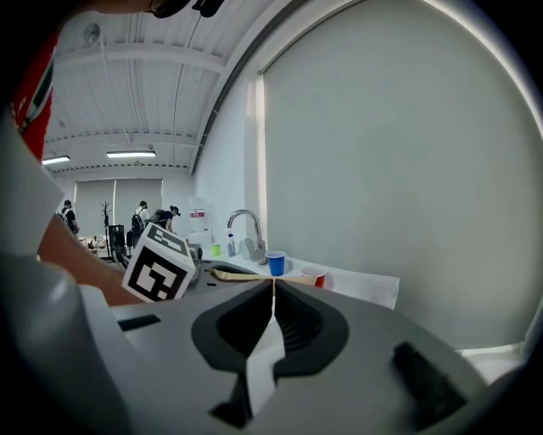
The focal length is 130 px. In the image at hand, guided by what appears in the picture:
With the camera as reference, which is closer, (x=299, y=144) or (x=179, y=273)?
(x=179, y=273)

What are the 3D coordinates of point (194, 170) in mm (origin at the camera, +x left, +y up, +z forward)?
(2575, 1578, 3722)

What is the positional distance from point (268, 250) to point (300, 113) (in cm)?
92.3

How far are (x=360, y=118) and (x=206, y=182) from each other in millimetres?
2180

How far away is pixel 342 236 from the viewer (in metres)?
0.50

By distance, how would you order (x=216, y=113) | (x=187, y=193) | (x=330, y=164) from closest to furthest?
(x=330, y=164), (x=216, y=113), (x=187, y=193)

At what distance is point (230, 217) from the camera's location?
1.733 ft

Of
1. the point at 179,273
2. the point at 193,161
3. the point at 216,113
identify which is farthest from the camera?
the point at 193,161

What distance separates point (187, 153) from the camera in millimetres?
2990

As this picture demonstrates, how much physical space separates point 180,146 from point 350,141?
374.3 cm

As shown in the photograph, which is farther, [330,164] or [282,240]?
[282,240]

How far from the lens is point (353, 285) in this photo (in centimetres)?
30.1

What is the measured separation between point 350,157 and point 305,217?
13.98 inches

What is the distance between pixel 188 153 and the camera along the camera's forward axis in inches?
117.94

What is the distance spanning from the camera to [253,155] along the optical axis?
875 millimetres

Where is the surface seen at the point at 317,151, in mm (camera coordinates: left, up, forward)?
(-225, 330, 577)

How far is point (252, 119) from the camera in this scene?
0.87 metres

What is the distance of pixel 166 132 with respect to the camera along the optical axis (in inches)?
76.88

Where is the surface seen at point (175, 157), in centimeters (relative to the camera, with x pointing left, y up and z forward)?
(287.4, 178.4, 304.2)

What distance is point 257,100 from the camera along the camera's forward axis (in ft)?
2.94

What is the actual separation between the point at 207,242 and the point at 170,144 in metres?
2.50

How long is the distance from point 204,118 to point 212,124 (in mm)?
213

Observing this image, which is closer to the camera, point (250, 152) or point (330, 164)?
point (330, 164)
